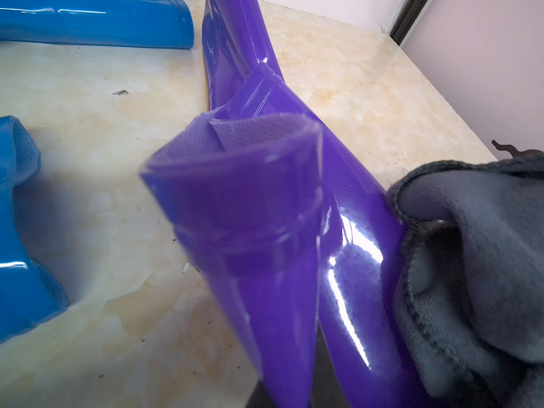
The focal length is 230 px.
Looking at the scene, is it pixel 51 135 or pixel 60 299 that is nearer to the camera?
pixel 60 299

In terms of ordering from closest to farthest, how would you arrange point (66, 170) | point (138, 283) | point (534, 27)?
1. point (138, 283)
2. point (66, 170)
3. point (534, 27)

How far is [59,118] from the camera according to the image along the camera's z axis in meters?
0.20

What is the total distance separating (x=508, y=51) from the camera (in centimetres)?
40.3

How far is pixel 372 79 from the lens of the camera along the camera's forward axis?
0.41m

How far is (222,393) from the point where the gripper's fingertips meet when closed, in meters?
0.08

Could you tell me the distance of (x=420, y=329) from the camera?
0.10m

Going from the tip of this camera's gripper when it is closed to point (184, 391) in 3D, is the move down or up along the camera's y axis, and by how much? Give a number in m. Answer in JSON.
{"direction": "down", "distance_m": 0.052}

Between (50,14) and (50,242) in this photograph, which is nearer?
(50,242)

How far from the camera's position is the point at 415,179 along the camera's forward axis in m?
0.12

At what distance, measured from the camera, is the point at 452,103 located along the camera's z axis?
51.0 cm

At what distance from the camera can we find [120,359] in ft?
0.45

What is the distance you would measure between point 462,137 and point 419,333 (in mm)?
439

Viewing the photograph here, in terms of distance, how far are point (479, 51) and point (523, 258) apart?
0.61m

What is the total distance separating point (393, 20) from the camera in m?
0.60

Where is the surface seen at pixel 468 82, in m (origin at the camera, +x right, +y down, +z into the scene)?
(0.450, -0.261, 0.476)

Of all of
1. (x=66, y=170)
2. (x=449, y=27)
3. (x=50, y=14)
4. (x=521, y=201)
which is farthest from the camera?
(x=449, y=27)

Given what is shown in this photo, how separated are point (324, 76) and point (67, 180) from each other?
349 millimetres

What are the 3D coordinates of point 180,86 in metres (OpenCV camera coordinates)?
(-0.100, -0.123, 0.260)

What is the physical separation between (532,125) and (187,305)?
626 mm

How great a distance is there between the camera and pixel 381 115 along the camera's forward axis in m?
0.35

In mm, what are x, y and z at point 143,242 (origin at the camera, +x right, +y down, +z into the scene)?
(-90, 25, 171)

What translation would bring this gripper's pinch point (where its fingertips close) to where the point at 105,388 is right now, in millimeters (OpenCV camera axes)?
(-96, 43, 35)

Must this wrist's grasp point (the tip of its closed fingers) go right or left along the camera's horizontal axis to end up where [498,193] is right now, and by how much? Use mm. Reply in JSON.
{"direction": "right", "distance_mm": 95}

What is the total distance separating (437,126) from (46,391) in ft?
1.75

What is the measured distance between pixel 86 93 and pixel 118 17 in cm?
9.0

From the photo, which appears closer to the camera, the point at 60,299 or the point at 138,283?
the point at 60,299
